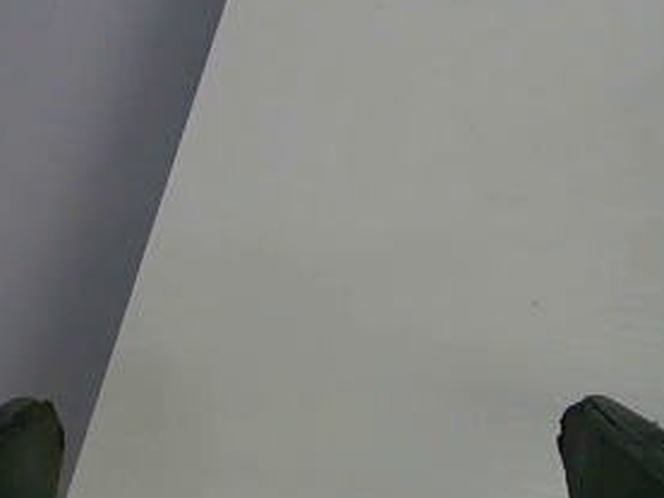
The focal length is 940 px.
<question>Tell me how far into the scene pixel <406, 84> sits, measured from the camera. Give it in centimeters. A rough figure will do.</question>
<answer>I'd estimate 35 cm.</answer>
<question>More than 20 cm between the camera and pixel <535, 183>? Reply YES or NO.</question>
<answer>YES.</answer>
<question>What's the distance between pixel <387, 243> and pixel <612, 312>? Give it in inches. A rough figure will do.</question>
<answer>Close to 3 in.</answer>
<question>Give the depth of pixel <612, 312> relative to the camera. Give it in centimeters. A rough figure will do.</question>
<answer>Close to 28 cm.</answer>
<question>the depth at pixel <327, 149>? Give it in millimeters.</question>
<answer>It's about 355 mm away.</answer>
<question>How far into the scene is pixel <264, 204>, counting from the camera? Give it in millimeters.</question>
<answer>That's 355 mm.</answer>
